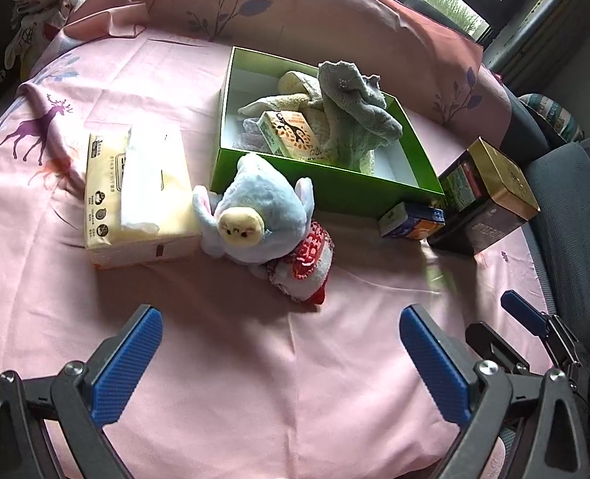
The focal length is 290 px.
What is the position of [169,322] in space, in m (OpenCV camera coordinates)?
(-0.096, 0.065, 0.199)

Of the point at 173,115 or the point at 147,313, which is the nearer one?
the point at 147,313

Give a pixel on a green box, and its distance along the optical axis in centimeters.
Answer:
(320, 190), 28.1 centimeters

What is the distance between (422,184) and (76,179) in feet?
1.328

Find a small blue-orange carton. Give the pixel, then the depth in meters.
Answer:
(411, 220), 0.302 meters

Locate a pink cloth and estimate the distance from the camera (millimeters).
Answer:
[237,387], 195 millimeters

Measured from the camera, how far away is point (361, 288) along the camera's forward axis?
0.942 feet

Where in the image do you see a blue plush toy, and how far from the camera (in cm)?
[253, 213], 17.3 cm

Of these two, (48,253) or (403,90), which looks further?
(403,90)

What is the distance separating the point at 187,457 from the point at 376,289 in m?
0.242

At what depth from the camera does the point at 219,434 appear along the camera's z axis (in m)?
0.171

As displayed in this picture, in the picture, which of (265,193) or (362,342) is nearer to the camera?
(265,193)

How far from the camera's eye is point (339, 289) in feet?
0.906

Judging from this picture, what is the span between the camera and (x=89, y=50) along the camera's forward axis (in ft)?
0.939

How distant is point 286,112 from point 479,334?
271 millimetres

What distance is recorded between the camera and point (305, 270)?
233 mm

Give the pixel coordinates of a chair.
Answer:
[580, 220]

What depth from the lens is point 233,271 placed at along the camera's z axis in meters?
0.241

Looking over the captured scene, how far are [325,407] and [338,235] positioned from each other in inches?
7.03

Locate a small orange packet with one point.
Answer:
(290,135)

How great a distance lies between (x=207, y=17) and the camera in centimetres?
41.8

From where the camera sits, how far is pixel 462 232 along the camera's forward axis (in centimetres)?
33.7

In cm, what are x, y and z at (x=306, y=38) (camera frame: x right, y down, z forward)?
(2.7, -40.6, 47.3)
